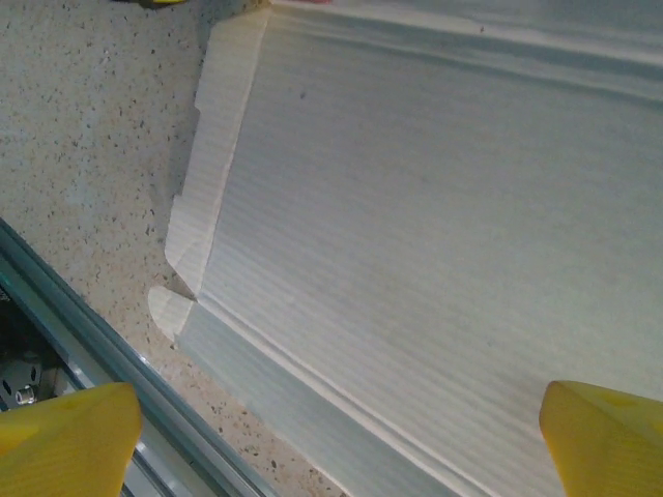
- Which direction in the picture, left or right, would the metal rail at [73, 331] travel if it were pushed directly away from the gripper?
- left
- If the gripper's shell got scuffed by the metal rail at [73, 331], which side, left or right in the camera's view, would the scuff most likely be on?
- left
